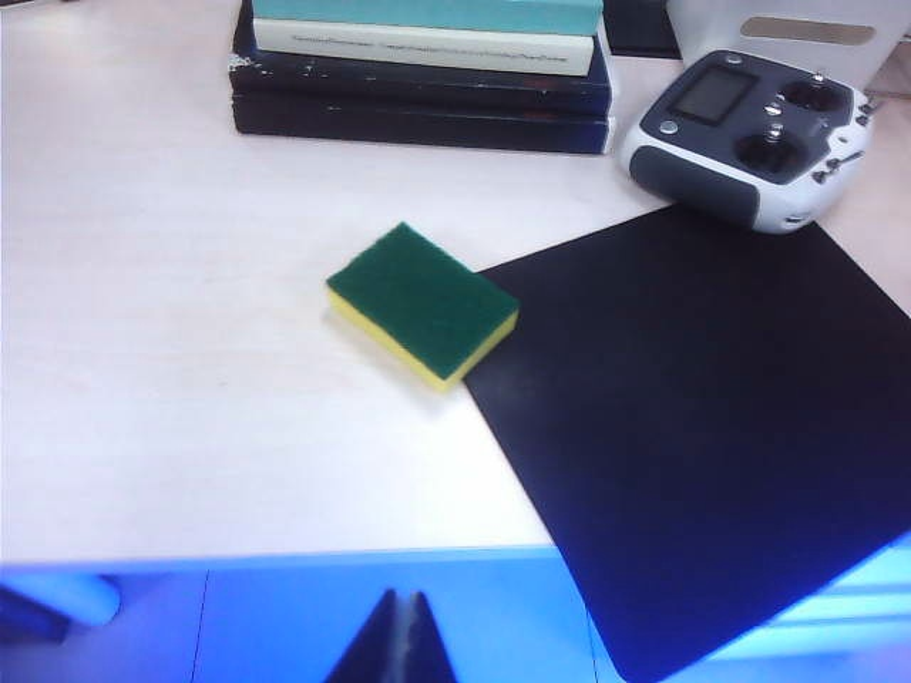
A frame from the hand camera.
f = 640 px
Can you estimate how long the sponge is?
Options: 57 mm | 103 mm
103 mm
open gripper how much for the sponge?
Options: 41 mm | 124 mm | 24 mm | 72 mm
72 mm
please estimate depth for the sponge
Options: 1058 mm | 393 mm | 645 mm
393 mm
